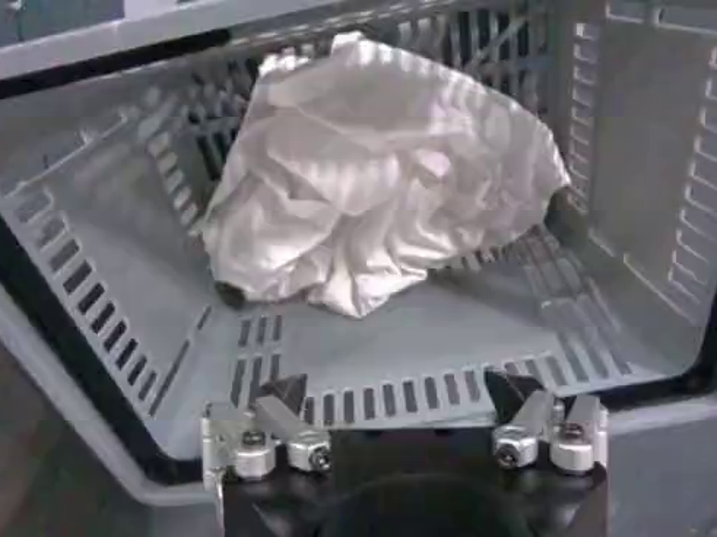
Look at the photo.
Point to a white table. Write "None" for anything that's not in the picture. None
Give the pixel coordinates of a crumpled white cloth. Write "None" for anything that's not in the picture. (x=378, y=168)
